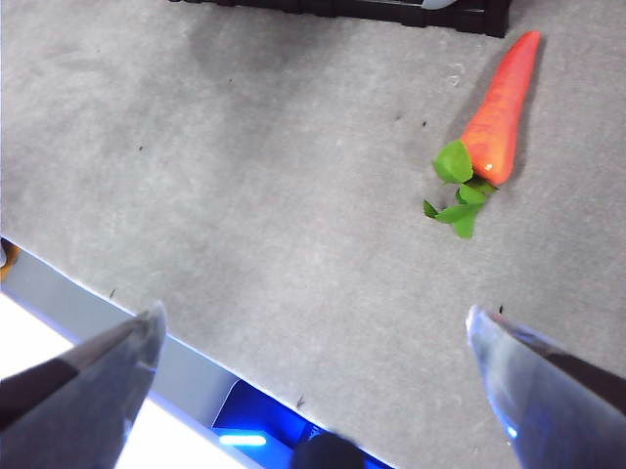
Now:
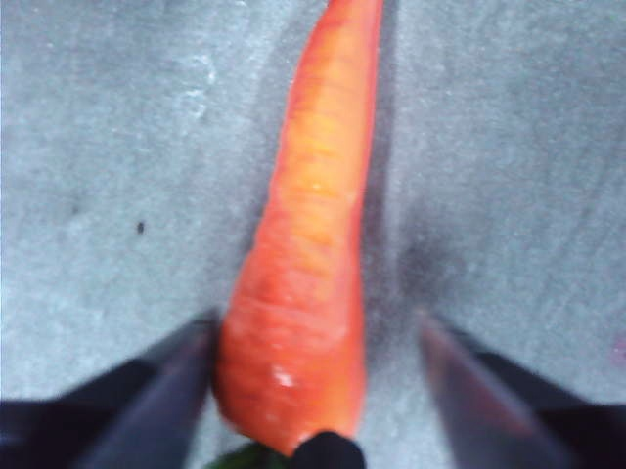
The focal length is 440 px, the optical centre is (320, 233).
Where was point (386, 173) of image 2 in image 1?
[534, 105]
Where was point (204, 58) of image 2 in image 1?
[460, 64]
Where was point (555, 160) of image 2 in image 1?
[610, 102]
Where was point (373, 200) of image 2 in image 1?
[526, 115]
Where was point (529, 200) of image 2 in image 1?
[597, 117]
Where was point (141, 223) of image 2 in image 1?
[425, 122]
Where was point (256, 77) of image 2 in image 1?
[481, 71]
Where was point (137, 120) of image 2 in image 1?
[429, 86]
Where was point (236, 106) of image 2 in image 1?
[471, 81]
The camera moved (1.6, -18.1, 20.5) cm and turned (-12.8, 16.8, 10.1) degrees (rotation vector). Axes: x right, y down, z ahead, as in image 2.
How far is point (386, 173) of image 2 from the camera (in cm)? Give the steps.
In image 1: (534, 105)
Lens distortion: small
Without the rotation = (534, 105) rotated by (12.8, -16.8, -10.1) degrees = (370, -20)
Shift in y = -20 - 173 = -193 px
Pixels from centre = -20 - 233 = -253 px
Depth = (focal length * move down - pixels from centre * move ahead) / shift = (440 * (-18.1) - (-253) * 20.5) / (-193) = (-7964 - (-5186.5)) / (-193) = -2777.5 / (-193) = 14.4 cm
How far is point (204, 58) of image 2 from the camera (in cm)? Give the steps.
In image 1: (460, 64)
Lens distortion: small
Without the rotation = (460, 64) rotated by (12.8, -16.8, -10.1) degrees = (292, -65)
Shift in y = -65 - 58 = -123 px
Pixels from centre = -65 - 233 = -298 px
Depth = (focal length * move down - pixels from centre * move ahead) / shift = (440 * (-18.1) - (-298) * 20.5) / (-123) = (-7964 - (-6109)) / (-123) = -1855 / (-123) = 15.1 cm
